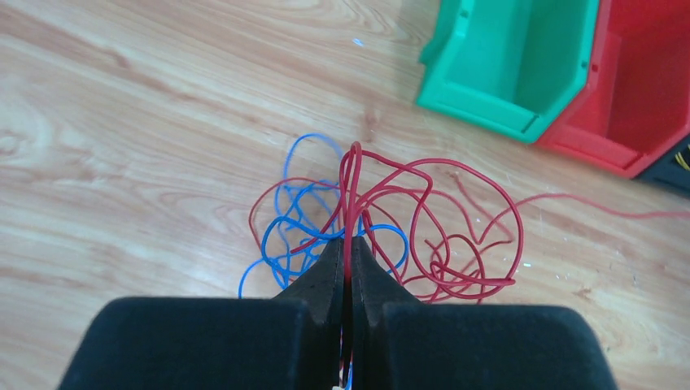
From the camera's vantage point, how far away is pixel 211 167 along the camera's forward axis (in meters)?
0.288

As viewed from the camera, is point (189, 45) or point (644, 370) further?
point (644, 370)

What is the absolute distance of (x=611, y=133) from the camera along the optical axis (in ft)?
1.231

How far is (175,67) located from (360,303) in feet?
0.945

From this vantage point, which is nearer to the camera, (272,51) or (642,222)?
(272,51)

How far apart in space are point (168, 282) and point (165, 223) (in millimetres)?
47

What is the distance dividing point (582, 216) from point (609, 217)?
0.118ft

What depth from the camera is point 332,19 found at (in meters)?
0.322

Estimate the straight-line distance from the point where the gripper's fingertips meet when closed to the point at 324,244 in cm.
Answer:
15.8

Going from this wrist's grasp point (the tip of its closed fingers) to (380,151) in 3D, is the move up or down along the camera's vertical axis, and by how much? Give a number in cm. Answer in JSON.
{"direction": "up", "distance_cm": 6.2}

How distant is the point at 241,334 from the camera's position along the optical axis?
32 millimetres

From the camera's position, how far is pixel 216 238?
0.285 m

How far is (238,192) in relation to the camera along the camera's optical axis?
292 millimetres

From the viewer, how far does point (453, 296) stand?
0.326 metres

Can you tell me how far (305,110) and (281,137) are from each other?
0.033 meters

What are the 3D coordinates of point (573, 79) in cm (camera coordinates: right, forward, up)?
(18.1, 28.4, 9.8)

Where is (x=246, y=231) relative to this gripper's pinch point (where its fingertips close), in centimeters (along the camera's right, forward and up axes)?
(-8.6, 14.2, -0.9)

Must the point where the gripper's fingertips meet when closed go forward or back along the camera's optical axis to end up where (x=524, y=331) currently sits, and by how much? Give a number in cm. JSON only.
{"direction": "back", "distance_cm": 11.7}

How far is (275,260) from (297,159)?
8.8 cm

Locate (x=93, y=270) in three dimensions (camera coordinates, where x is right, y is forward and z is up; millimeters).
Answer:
(-196, 263, -55)

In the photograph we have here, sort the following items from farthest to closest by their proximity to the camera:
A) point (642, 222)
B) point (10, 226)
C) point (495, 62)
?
point (642, 222), point (495, 62), point (10, 226)

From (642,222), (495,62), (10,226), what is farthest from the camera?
(642,222)

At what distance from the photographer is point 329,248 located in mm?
125

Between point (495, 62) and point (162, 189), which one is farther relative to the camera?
point (495, 62)

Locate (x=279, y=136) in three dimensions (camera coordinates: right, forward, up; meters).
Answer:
(-0.062, 0.303, 0.053)

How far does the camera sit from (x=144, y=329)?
32 millimetres

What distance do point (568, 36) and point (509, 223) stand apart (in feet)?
0.579
